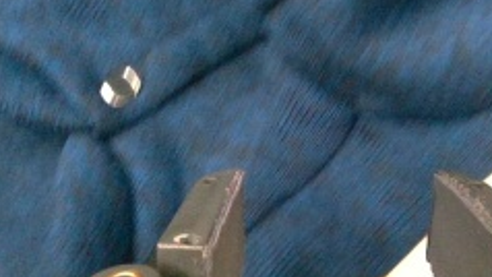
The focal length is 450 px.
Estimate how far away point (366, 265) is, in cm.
13.0
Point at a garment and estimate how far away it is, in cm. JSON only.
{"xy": [218, 46], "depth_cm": 15.2}
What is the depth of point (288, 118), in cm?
14.6
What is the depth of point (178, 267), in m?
0.068
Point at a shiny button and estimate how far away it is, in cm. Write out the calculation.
Position in the image: (118, 83)
Edge pixels: (106, 101), (136, 72)
Span in pixels = √((136 − 106)² + (101 − 72)²) = 42 px
True span ≈ 1.3 cm
Depth = focal length × true span / span in pixels = 450 × 1.3 / 42 = 13.9 cm
